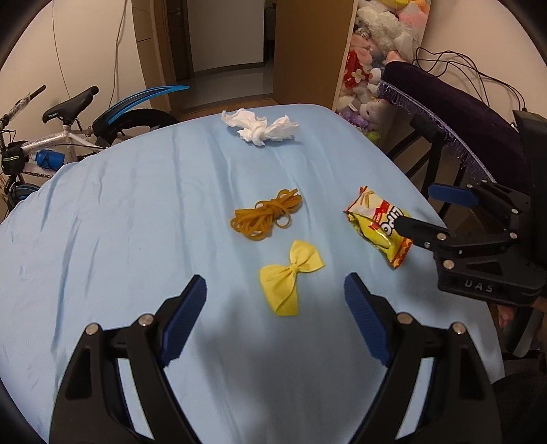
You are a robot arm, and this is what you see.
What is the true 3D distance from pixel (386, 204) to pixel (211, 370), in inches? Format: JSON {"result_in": 8.7}
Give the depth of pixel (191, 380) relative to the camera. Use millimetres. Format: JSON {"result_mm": 124}
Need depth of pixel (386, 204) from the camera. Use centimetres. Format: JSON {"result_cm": 19.2}
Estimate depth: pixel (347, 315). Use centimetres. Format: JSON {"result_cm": 15.9}
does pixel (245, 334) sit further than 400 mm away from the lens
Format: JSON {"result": false}
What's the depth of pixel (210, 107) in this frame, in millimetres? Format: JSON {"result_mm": 1412}
